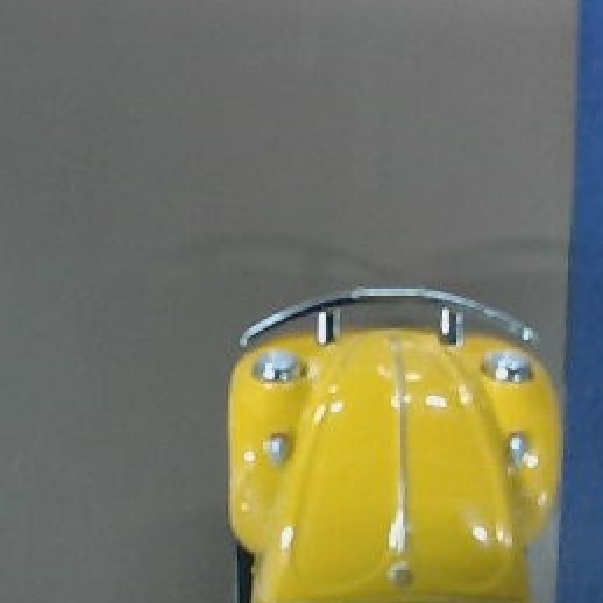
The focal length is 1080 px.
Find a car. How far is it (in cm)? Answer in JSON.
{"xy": [394, 436], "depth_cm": 14.2}
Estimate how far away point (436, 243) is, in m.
0.193
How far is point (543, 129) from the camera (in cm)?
19.4
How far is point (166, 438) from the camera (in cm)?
19.0
